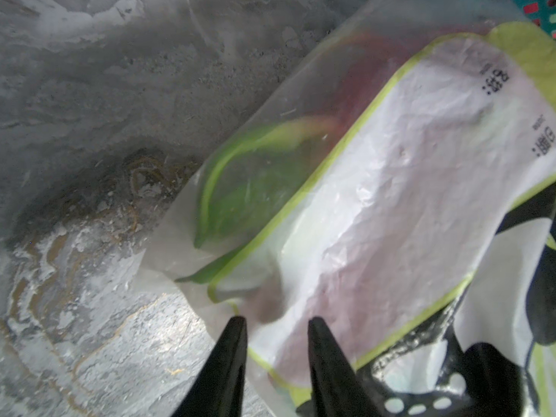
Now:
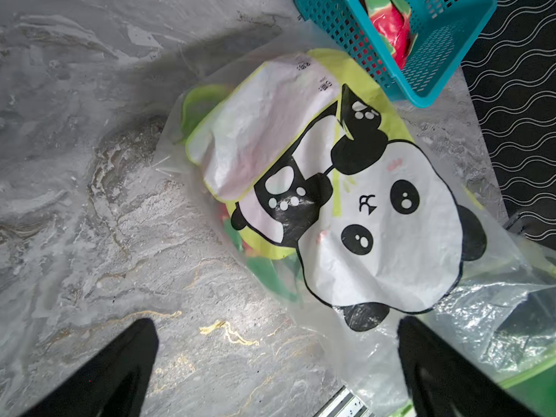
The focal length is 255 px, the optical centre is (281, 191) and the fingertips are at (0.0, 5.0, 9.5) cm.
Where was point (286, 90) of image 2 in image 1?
[450, 147]
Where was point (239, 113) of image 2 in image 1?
[337, 202]
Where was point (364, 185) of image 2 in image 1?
out of view
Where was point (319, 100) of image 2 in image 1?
[529, 180]
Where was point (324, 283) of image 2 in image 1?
out of view
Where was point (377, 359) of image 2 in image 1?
out of view
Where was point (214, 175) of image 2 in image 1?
[273, 335]
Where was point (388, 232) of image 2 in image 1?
out of view
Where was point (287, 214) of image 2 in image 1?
out of view
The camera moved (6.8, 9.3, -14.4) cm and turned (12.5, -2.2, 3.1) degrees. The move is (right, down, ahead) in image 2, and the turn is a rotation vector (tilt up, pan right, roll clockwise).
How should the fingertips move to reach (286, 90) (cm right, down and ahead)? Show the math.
Match in image 1: (450, 147)
Lens distortion: small
Without the rotation = (450, 147) rotated by (-12.5, 2.2, -3.1) degrees = (460, 193)
Parallax in x = 460 - 286 = 174 px
Pixels from centre = 460 - 281 = 179 px
Depth = (focal length * move right - pixels from centre * move ahead) / parallax = (255 * 6.8 - 179 * (-14.4)) / 174 = (1734 - (-2577.6)) / 174 = 4311.6 / 174 = 24.8 cm
Right of the camera ~ 0.5 cm
Down from the camera ~ -9.2 cm
From the fingertips = (right, down, depth) - fingertips = (0.5, -9.2, 24.8) - (0.0, 5.0, 9.5) = (0.5, -14.2, 15.3) cm
Between the fingers? no
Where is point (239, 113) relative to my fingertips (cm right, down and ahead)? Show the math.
Match in image 1: (337, 202)
Lens distortion: small
Without the rotation = (337, 202) rotated by (-12.5, 2.2, -3.1) degrees = (352, 256)
Parallax in y = 256 - 113 = 143 px
Pixels from centre = 256 - 191 = 65 px
Depth = (focal length * move down - pixels from centre * move ahead) / parallax = (255 * 9.3 - 65 * (-14.4)) / 143 = (2371.5 - (-936)) / 143 = 3307.5 / 143 = 23.1 cm
Right of the camera ~ -3.8 cm
Down from the camera ~ -6.6 cm
From the fingertips = (right, down, depth) - fingertips = (-3.8, -6.6, 23.1) - (0.0, 5.0, 9.5) = (-3.8, -11.6, 13.6) cm
Between the fingers? no
